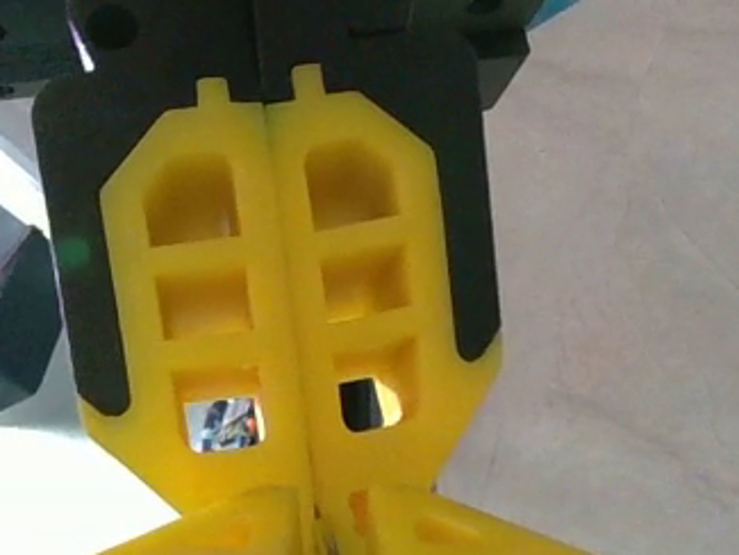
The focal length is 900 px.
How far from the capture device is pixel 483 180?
0.104 metres

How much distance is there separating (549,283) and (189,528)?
1.494 feet

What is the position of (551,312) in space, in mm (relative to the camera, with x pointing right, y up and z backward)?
(100, -19, -507)

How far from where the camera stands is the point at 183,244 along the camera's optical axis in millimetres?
97

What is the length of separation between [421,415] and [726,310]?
371 mm

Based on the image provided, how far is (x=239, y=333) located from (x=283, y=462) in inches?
0.61

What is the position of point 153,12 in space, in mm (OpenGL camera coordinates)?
(-25, 30, -98)

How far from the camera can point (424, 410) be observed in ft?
0.348

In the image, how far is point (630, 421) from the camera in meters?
0.436

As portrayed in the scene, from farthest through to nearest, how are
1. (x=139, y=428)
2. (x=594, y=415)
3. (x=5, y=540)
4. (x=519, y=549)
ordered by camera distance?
(x=5, y=540) > (x=594, y=415) > (x=139, y=428) > (x=519, y=549)

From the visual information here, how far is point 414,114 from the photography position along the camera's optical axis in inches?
4.01

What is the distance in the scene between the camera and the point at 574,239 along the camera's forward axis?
1.736ft

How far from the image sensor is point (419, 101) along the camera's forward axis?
10.2 cm

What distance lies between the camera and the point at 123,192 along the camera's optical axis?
0.314 ft

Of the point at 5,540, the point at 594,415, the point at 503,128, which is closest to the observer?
the point at 594,415

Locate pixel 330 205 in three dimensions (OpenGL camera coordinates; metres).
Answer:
(-0.005, 0.009, -0.107)

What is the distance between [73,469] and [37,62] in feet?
2.128

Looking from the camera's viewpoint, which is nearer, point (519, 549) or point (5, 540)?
point (519, 549)

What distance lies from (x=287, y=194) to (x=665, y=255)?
41.5cm

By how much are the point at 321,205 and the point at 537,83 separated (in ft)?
1.857

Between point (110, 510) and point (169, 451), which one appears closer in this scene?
point (169, 451)

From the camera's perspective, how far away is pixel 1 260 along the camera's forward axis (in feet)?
2.842

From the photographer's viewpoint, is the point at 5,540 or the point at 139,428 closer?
the point at 139,428
